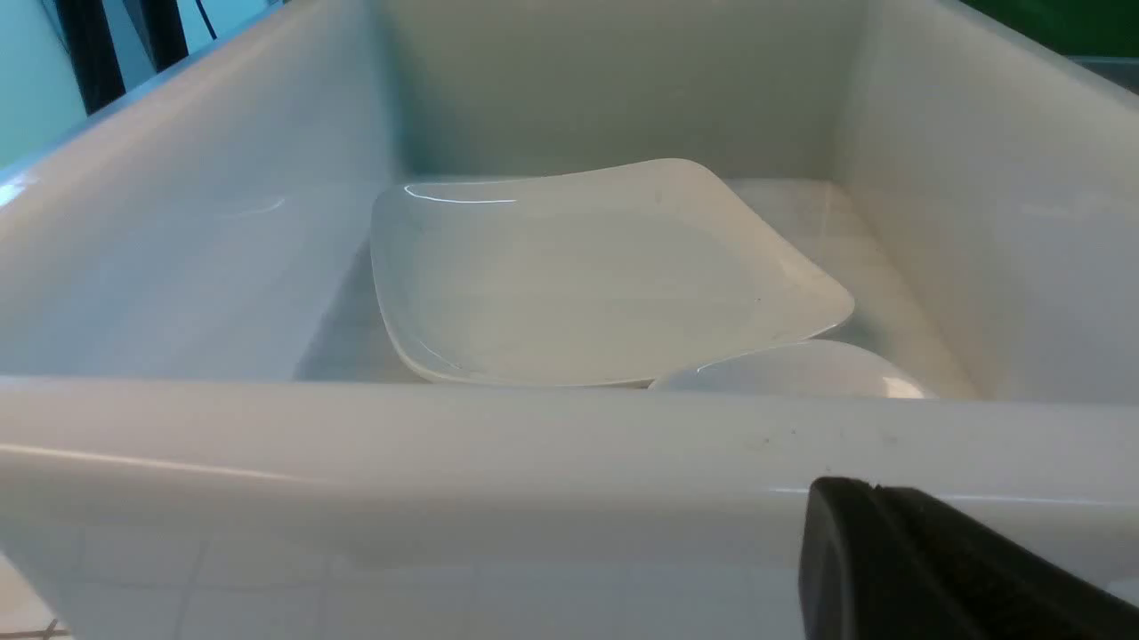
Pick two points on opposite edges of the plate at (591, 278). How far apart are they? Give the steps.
Physical span ≈ 24.8 cm
Edge pixels: (378, 299), (805, 257)
Apparent span = √((805 − 378)² + (299 − 257)²) = 429 px
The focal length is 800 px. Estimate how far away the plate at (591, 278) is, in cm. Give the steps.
Distance = focal length × physical span ÷ apparent span = 800 × 24.8 ÷ 429 = 46.2 cm
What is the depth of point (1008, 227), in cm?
37.6
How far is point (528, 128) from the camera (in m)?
0.571
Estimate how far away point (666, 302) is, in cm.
44.2
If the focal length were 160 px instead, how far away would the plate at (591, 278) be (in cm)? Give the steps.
Distance = focal length × physical span ÷ apparent span = 160 × 24.8 ÷ 429 = 9.2 cm
